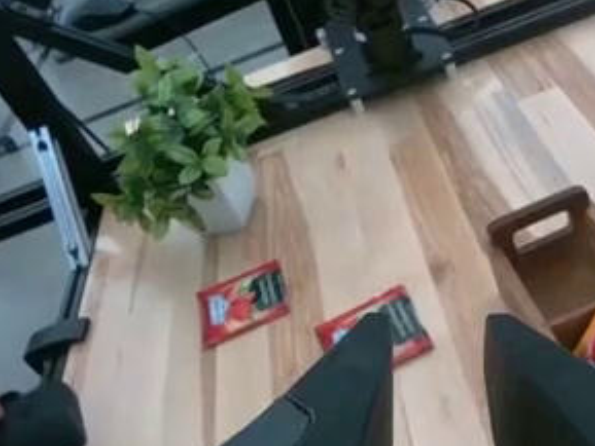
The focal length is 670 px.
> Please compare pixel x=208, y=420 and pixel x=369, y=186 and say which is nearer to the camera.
Pixel x=208, y=420.
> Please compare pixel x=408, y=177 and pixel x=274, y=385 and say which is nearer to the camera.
Pixel x=274, y=385.
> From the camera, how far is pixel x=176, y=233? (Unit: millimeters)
682 mm.
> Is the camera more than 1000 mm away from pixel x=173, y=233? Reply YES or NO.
NO.
